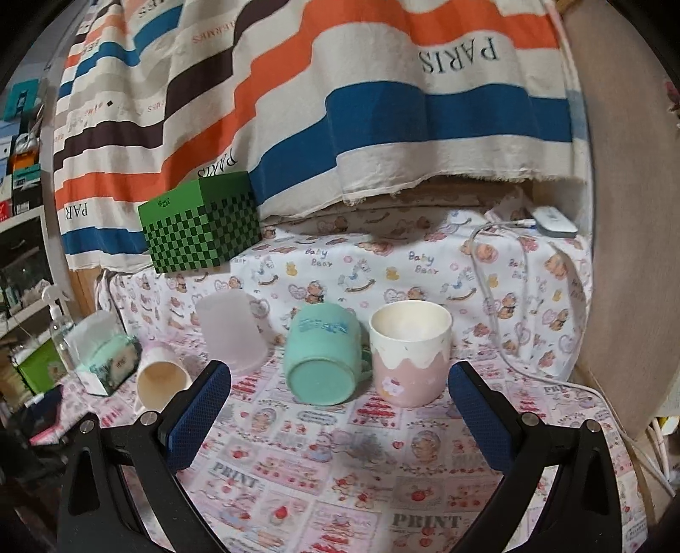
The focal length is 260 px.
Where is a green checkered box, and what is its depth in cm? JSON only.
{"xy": [202, 223], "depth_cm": 33.0}
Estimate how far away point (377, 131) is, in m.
0.203
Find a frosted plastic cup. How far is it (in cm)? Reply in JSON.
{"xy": [232, 337], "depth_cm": 34.4}
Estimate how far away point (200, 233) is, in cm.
33.7
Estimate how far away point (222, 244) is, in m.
0.356
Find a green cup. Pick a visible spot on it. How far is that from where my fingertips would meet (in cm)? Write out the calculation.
Where the fingertips would meet: at (342, 359), depth ≈ 12.9 cm
Green cup: at (324, 360), depth ≈ 24.2 cm
Forward = object depth - fingertip depth = 24.2 - 12.9 = 11.3 cm
Right of the fingertips ≈ -1.7 cm
Down from the fingertips ≈ 3.3 cm
Straight-line distance = √(forward² + right² + down²) = √(11.3² + (-1.7)² + 3.3²) = 11.9 cm
